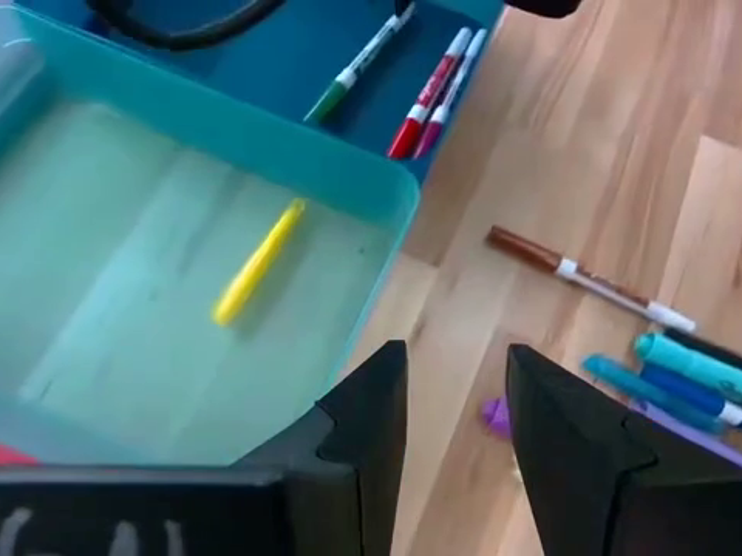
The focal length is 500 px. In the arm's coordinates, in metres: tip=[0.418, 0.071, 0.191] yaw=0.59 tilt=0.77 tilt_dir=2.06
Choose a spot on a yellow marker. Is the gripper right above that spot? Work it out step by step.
Yellow marker: pixel (258, 264)
Spot straight below the gripper: (412, 450)
Gap right in the picture ≈ -0.089 m
Gap up in the picture ≈ 0.098 m
Picture right, in the arm's axes = (cos(yaw), sin(yaw)) = (cos(0.59), sin(0.59)) = (0.831, 0.556)
Picture up, in the arm's axes = (-sin(yaw), cos(yaw)) = (-0.556, 0.831)
Move = gap right · picture right + gap up · picture up = -0.089 · (0.831, 0.556) + 0.098 · (-0.556, 0.831) = (-0.128, 0.032) m
New position = tip + move = (0.418, 0.071) + (-0.128, 0.032) = (0.290, 0.103) m
Distance to move = √((-0.128)² + 0.032²) = 0.132 m
Lined up (within 0.02 m)? 0.132 ≥ 0.02, so no
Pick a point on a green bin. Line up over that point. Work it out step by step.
Green bin: pixel (155, 294)
Spot straight below the gripper: (412, 450)
Gap right in the picture ≈ -0.148 m
Gap up in the picture ≈ 0.083 m
Picture right, in the arm's axes = (cos(yaw), sin(yaw)) = (cos(0.59), sin(0.59)) = (0.831, 0.556)
Picture up, in the arm's axes = (-sin(yaw), cos(yaw)) = (-0.556, 0.831)
Move = gap right · picture right + gap up · picture up = -0.148 · (0.831, 0.556) + 0.083 · (-0.556, 0.831) = (-0.169, -0.013) m
New position = tip + move = (0.418, 0.071) + (-0.169, -0.013) = (0.249, 0.058) m
Distance to move = √((-0.169)² + (-0.013)²) = 0.169 m
Lined up to begin with (within 0.02 m)? 0.169 ≥ 0.02, so no
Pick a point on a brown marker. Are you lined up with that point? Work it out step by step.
Brown marker: pixel (588, 278)
Spot straight below the gripper: (412, 450)
Gap right in the picture ≈ 0.107 m
Gap up in the picture ≈ 0.099 m
Picture right, in the arm's axes = (cos(yaw), sin(yaw)) = (cos(0.59), sin(0.59)) = (0.831, 0.556)
Picture up, in the arm's axes = (-sin(yaw), cos(yaw)) = (-0.556, 0.831)
Move = gap right · picture right + gap up · picture up = 0.107 · (0.831, 0.556) + 0.099 · (-0.556, 0.831) = (0.034, 0.142) m
New position = tip + move = (0.418, 0.071) + (0.034, 0.142) = (0.452, 0.213) m
Distance to move = √(0.034² + 0.142²) = 0.146 m
Lined up (within 0.02 m)? 0.146 ≥ 0.02, so no
